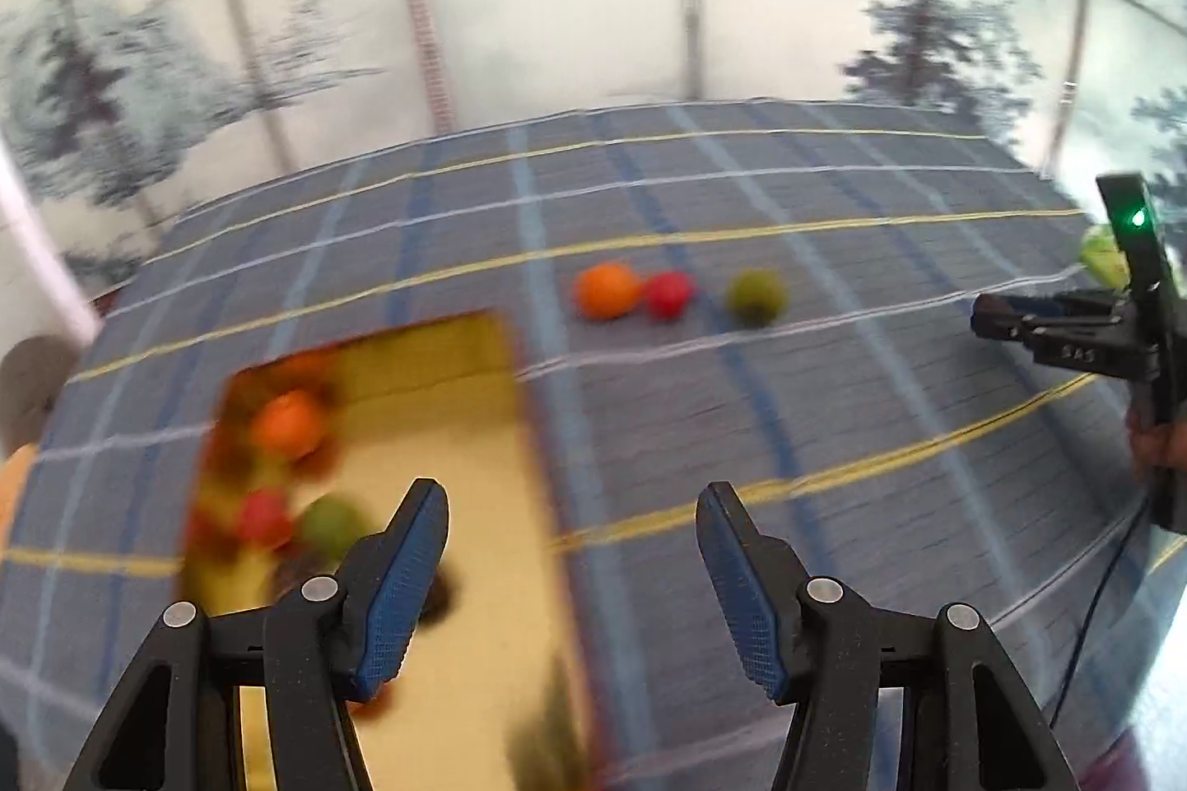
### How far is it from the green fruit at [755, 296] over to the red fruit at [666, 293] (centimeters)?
approx. 5.5 cm

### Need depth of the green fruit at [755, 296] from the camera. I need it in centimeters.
approx. 29.1 cm

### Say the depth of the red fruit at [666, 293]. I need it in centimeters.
approx. 30.5 cm

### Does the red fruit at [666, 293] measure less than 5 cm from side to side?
yes

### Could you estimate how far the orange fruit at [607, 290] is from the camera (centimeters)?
approx. 30.9 cm

